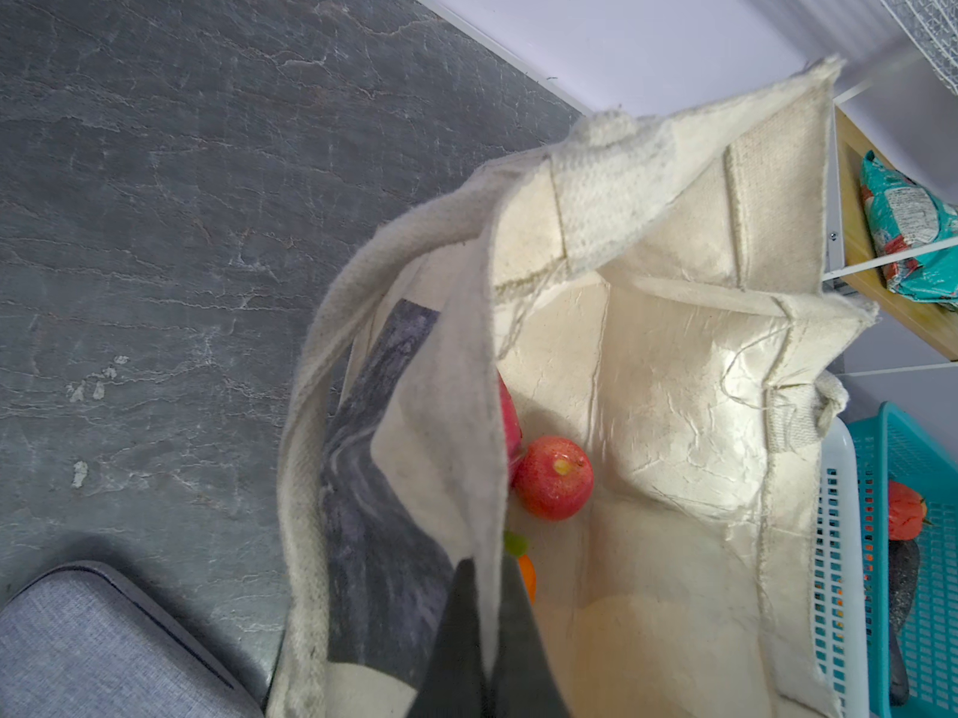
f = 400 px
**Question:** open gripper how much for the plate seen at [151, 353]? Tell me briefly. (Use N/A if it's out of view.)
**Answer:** N/A

